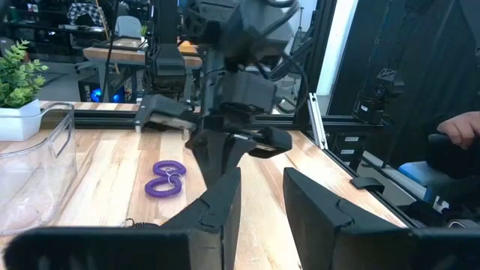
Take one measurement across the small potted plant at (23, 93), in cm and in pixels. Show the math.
True span ≈ 18.4 cm
Opposite edges: (23, 40), (23, 139)
Apparent span = 139 − 40 = 99 px
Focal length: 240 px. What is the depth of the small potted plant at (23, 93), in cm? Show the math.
Distance from the camera = focal length × true span / apparent span = 240 × 18.4 / 99 = 44.6 cm
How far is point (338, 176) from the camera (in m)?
0.473
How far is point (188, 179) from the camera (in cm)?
40.9
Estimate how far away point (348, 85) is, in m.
3.017
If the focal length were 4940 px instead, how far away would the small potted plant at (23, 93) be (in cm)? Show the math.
Distance from the camera = focal length × true span / apparent span = 4940 × 18.4 / 99 = 918.1 cm
